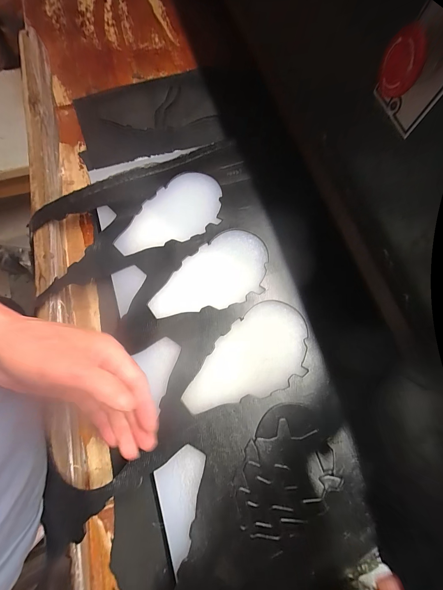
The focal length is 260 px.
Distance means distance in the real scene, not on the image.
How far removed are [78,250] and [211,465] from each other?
348 mm

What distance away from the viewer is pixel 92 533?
0.284m

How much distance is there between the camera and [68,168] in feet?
1.412

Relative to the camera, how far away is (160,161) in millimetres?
404

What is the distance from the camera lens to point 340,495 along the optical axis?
0.275 metres

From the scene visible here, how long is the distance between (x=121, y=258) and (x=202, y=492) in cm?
29.1

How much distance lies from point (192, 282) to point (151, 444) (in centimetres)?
19.0

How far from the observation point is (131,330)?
0.318m

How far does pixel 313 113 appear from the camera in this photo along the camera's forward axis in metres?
0.377

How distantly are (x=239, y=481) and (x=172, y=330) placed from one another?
18.1cm

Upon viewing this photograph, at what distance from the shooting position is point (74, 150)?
1.454ft

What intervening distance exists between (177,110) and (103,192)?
0.733 ft

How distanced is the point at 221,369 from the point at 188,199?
249 millimetres

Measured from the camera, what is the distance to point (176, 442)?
0.926 ft

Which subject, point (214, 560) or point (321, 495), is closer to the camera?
point (214, 560)

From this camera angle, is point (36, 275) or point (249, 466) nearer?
point (249, 466)

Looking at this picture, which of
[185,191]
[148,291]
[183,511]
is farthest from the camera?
[185,191]

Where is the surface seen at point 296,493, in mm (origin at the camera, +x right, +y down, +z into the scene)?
(81, 213, 274)

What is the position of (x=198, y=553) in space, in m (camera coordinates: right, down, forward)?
(-0.023, 0.253, 0.250)

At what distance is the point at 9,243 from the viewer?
1094 millimetres

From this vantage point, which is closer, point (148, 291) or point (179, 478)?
point (179, 478)

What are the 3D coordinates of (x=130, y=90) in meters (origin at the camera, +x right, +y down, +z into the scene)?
(-0.172, -0.384, 0.480)

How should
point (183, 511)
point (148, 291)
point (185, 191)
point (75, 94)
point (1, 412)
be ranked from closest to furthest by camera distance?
point (1, 412) < point (183, 511) < point (148, 291) < point (185, 191) < point (75, 94)
